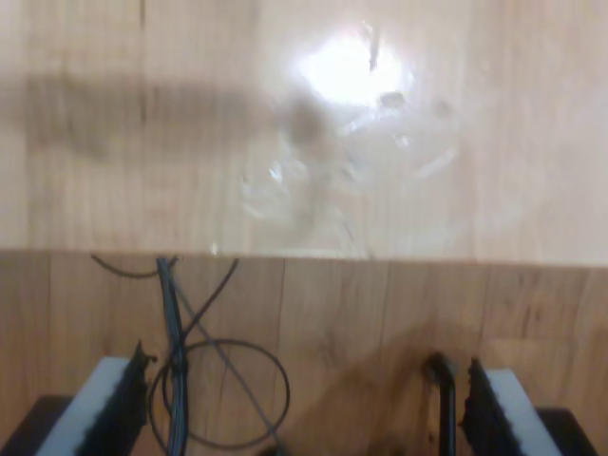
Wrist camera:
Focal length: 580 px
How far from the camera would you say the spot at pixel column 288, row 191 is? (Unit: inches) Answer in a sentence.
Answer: Its depth is about 9.4 inches.
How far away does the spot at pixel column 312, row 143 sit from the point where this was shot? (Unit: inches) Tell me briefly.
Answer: Somewhere near 9.4 inches.
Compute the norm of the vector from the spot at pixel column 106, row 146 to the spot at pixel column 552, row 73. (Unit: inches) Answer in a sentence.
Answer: It comes to 7.4 inches.
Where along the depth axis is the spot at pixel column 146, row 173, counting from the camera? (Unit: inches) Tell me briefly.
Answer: Roughly 8.9 inches from the viewpoint.
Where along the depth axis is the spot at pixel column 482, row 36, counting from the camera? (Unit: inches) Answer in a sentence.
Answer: The spot at pixel column 482, row 36 sits about 9.6 inches away.
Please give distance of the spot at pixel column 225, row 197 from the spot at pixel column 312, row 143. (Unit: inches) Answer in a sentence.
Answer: My estimate is 1.6 inches.
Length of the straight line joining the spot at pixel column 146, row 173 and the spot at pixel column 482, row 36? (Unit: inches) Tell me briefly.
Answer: 5.9 inches
